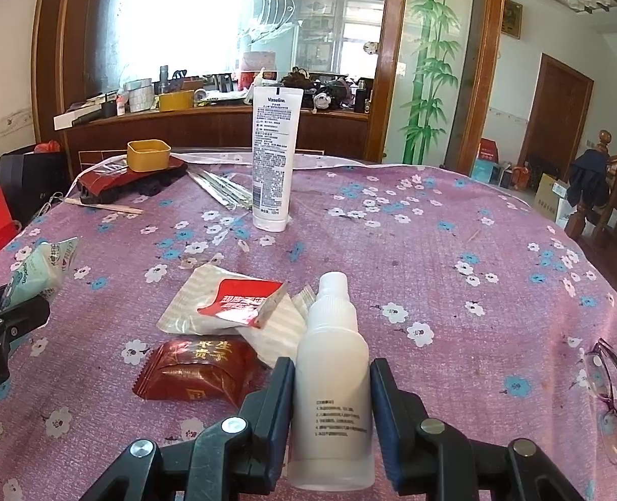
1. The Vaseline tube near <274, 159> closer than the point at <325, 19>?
Yes
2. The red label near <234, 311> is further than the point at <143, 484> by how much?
146 mm
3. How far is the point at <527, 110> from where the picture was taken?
3087 mm
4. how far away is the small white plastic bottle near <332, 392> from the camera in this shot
95 mm
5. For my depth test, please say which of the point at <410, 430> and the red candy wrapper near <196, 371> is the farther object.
The red candy wrapper near <196, 371>
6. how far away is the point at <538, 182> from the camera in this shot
3119 mm
